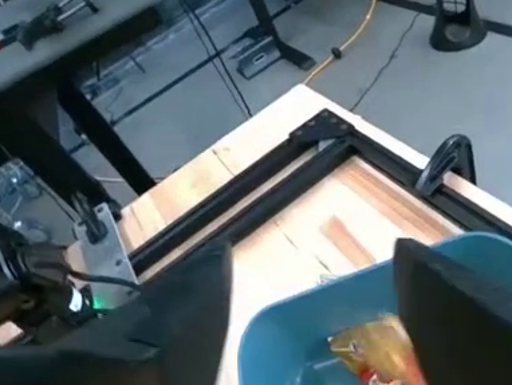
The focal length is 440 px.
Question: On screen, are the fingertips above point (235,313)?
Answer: yes

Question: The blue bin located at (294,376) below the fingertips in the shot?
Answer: yes

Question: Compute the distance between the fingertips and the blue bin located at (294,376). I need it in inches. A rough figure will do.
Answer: approx. 11 inches

